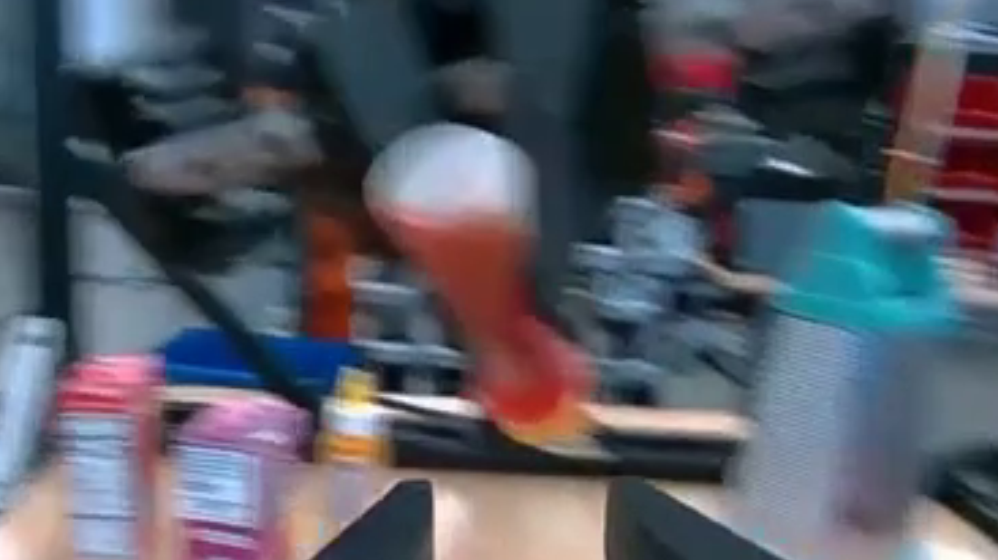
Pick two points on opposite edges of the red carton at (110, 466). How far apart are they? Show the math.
True size ≈ 5.2 cm
Opposite edges: (66, 466), (156, 466)
Size in pixels = 156 - 66 = 90 px
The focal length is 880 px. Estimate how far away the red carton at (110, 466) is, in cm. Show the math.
Depth = focal length · true size / size in pixels = 880 · 5.2 / 90 = 50.8 cm
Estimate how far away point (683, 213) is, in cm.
234.0
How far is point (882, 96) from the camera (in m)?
0.207
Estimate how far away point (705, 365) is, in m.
3.961
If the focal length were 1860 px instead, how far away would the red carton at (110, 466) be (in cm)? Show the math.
Depth = focal length · true size / size in pixels = 1860 · 5.2 / 90 = 107.5 cm
